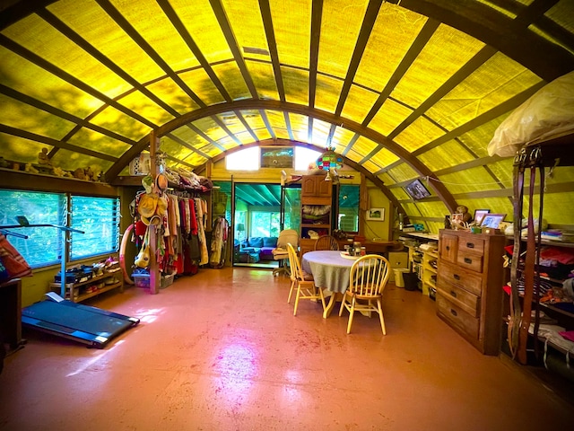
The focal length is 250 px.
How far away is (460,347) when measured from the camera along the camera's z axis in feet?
8.42

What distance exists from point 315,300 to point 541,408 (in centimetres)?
247

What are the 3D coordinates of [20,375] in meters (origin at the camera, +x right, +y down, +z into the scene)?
(-2.09, 1.26, 1.95)

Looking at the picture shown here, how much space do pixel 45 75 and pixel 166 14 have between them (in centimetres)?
140

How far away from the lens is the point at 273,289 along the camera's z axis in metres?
4.46

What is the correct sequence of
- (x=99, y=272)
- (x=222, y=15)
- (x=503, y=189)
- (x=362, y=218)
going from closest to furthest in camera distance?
(x=222, y=15) < (x=503, y=189) < (x=99, y=272) < (x=362, y=218)

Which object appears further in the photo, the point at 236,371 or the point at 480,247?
the point at 480,247

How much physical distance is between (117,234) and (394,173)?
5.47 meters

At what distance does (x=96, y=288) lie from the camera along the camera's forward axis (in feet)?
11.8

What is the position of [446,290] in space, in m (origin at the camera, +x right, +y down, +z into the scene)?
(2.01, 0.95, 3.13)

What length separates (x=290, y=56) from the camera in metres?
2.83

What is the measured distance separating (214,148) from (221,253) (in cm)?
256

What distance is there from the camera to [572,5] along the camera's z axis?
137cm

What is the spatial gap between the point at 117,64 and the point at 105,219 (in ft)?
9.21

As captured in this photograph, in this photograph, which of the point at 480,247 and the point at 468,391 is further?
the point at 480,247

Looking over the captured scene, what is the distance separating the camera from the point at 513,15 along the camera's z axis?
157cm

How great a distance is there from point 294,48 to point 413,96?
140 cm

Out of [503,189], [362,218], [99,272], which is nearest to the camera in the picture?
[503,189]

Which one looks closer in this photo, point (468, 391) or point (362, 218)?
point (468, 391)

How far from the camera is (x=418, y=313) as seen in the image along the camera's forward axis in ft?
11.5

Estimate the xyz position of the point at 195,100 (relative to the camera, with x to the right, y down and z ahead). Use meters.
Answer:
(-1.48, -1.85, 3.99)

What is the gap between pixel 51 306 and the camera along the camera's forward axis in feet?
9.55

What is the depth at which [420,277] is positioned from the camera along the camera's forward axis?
4672mm
